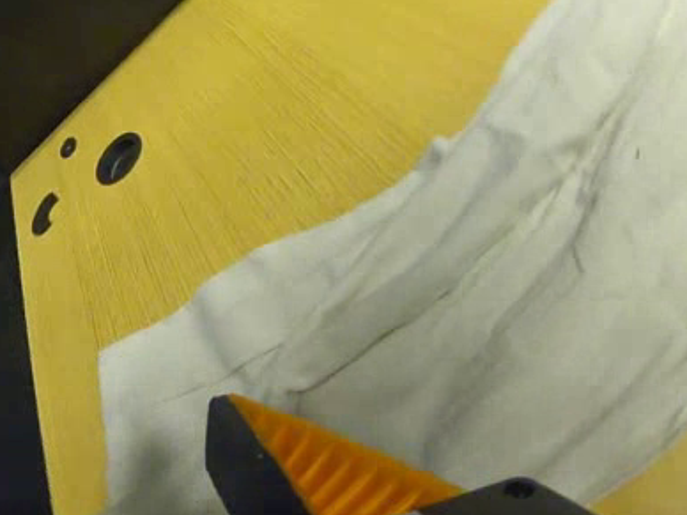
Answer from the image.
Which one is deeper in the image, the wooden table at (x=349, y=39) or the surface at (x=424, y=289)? the wooden table at (x=349, y=39)
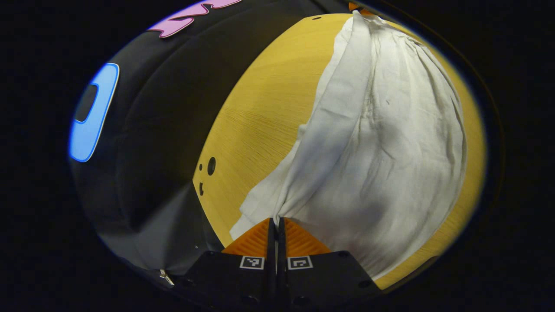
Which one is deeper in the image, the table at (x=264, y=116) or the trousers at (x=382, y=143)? the table
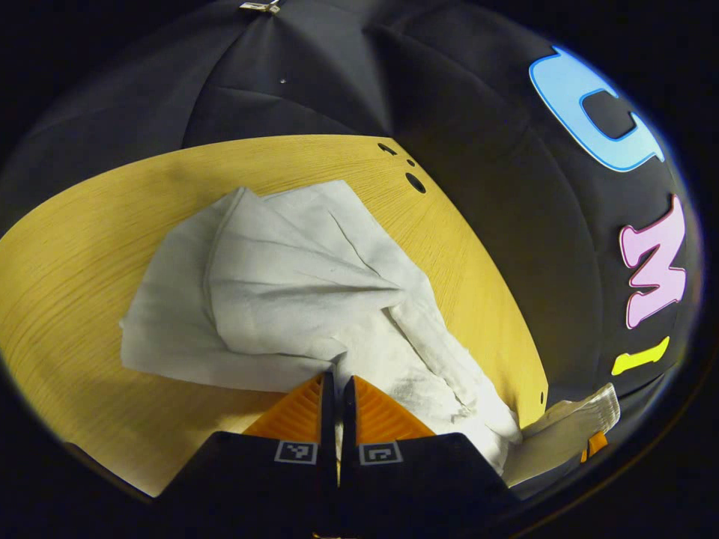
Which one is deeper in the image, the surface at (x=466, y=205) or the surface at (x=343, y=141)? the surface at (x=466, y=205)
